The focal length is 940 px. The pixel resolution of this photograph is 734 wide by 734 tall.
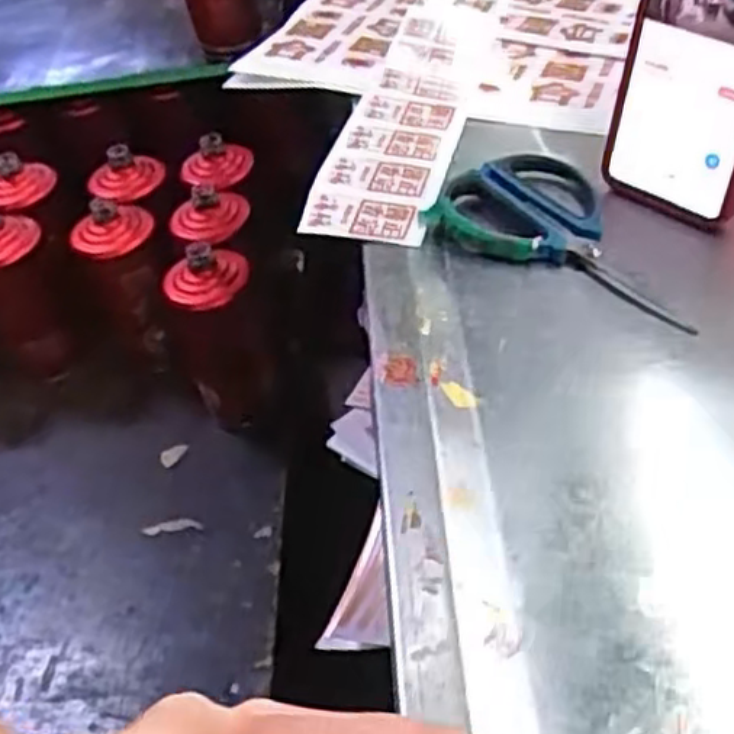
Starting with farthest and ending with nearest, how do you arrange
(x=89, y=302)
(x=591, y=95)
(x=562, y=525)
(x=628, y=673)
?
(x=89, y=302) > (x=591, y=95) > (x=562, y=525) > (x=628, y=673)

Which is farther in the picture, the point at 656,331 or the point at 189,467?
the point at 189,467

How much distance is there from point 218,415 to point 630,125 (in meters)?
0.55

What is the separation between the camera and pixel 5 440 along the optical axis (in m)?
1.01

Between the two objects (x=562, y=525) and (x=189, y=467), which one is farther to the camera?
(x=189, y=467)

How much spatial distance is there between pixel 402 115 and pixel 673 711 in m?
0.41

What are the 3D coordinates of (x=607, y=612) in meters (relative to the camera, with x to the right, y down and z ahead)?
(0.088, 0.090, 0.341)

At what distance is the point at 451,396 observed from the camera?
0.42m

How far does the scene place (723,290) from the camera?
1.522 ft

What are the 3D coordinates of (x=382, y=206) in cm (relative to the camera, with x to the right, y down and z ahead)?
(0.9, -9.0, 52.8)

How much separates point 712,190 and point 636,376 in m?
0.14

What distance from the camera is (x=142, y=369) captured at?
997mm

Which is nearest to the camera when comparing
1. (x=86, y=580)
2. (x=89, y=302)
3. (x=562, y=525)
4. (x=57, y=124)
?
(x=562, y=525)

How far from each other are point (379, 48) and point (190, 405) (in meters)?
0.43

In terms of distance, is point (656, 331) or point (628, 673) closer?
point (628, 673)

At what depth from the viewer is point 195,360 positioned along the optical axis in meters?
1.02

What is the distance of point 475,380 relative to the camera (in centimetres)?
43.4

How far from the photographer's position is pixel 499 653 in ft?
1.09

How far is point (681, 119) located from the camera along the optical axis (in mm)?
490

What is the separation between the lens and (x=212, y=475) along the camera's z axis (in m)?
0.92

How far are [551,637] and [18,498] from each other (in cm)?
72.9

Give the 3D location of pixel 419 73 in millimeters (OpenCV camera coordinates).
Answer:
(37, -203, 646)

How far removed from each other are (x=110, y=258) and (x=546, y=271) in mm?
595
